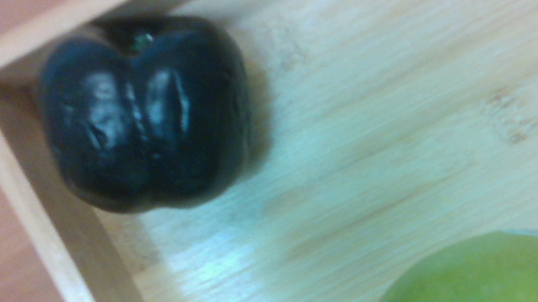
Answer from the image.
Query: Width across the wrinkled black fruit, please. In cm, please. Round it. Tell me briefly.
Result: About 6 cm.
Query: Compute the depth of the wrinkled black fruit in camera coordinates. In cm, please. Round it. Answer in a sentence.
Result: It's roughly 17 cm from the lens.
